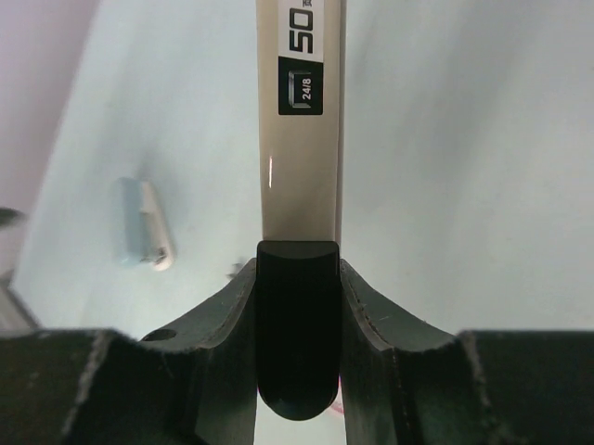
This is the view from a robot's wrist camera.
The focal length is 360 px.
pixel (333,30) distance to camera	11 cm
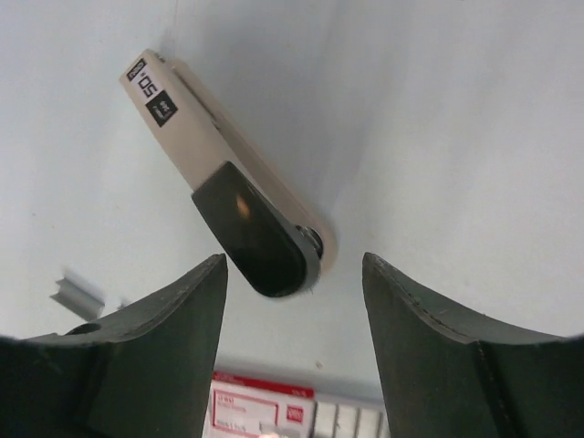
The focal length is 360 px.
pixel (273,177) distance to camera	21 cm
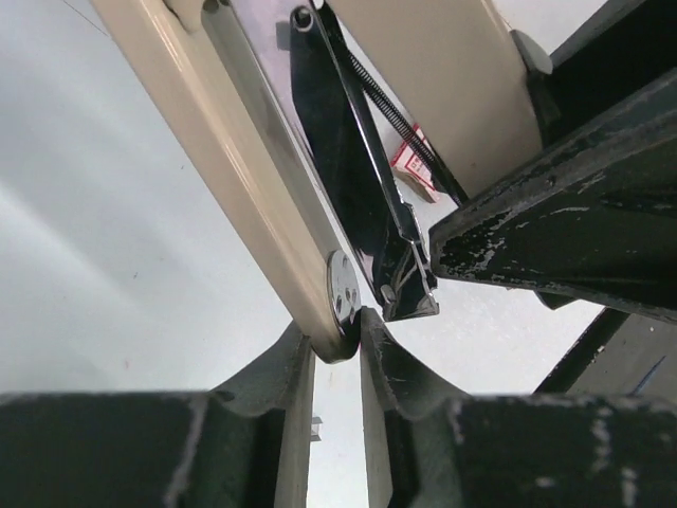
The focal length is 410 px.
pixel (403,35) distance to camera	8 cm
